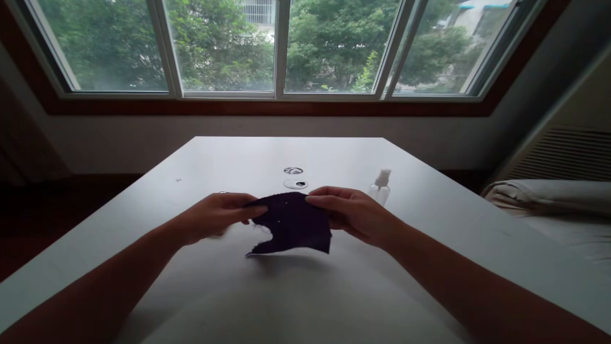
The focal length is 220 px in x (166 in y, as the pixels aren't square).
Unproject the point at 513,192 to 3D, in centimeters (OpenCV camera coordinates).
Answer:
(108.2, 14.8, 139.5)

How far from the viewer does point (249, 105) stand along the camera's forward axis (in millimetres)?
1814

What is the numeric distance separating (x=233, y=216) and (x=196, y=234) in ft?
0.19

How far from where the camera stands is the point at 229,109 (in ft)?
6.01

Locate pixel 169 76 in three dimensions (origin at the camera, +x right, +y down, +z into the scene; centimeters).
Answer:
(-87.1, -82.0, 135.3)

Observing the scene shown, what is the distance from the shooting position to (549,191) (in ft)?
4.62

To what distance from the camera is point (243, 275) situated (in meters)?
0.32

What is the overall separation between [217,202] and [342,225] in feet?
0.58

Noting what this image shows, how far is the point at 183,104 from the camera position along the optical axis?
161.8 centimetres

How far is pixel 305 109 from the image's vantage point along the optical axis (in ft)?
6.34

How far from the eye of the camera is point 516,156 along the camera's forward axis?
2.08 metres

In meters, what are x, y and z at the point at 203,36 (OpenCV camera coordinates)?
(-2.709, -4.766, 5.803)

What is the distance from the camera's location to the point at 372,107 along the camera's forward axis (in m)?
1.96

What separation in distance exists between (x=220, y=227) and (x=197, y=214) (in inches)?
1.58

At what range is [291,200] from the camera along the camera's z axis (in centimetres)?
31.6

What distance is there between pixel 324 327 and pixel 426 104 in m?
2.05

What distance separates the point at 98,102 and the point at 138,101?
0.29 meters
